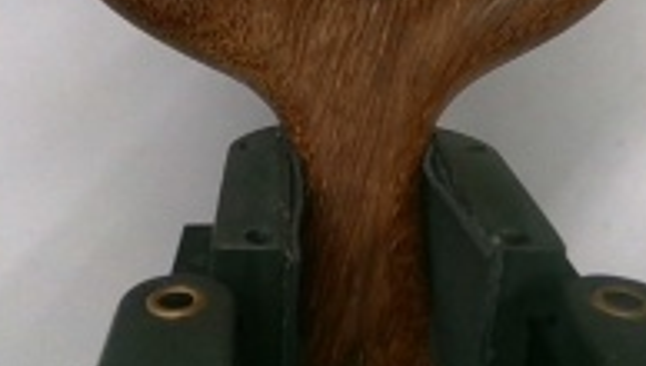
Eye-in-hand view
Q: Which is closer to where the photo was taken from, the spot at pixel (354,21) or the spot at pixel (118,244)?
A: spot at pixel (354,21)
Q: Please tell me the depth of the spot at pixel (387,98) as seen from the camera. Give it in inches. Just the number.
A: 3.2
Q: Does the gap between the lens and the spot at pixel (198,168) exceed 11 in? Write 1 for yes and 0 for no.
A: 0
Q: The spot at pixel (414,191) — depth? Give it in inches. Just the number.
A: 3.4
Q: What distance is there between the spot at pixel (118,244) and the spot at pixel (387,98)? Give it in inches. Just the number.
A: 3.7
